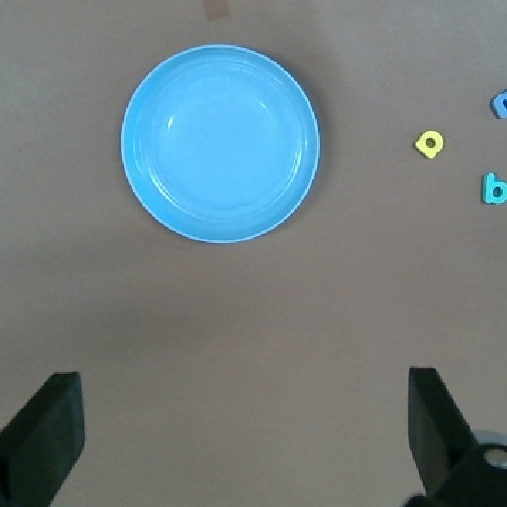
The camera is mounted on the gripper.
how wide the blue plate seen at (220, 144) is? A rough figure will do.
Around 20 centimeters.
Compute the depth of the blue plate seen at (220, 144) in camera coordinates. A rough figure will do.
Around 57 centimeters.
